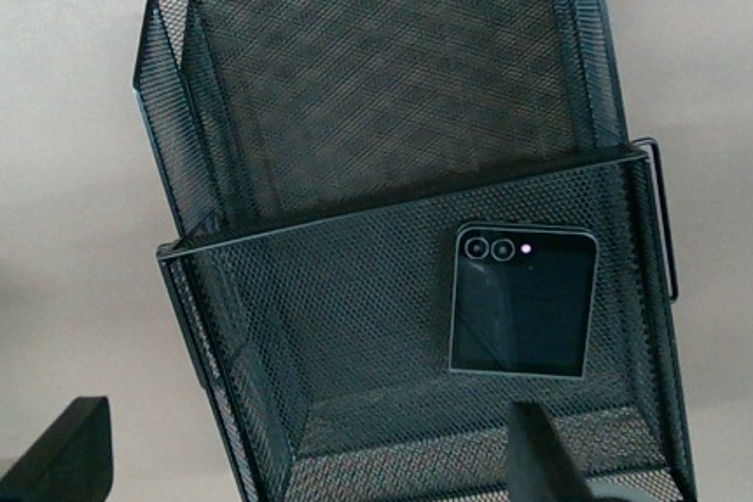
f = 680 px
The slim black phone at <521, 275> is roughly 7.0 centimetres across.
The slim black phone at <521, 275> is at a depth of 34.5 centimetres.
